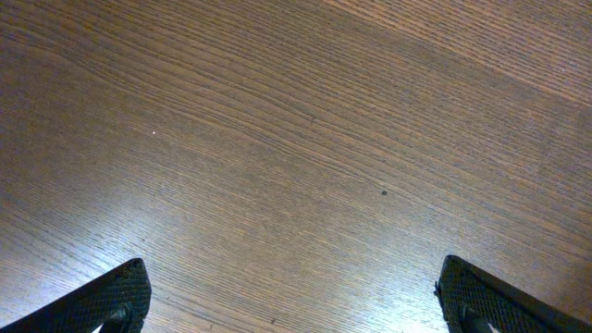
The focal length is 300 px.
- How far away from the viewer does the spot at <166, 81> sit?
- About 0.219 m
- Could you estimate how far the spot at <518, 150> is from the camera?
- About 0.212 m
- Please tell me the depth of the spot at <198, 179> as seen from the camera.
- About 0.232 m
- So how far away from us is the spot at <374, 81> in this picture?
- About 0.210 m
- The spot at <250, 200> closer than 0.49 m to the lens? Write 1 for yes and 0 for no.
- 1
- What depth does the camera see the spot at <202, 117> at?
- About 0.223 m
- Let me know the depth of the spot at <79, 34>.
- About 0.217 m
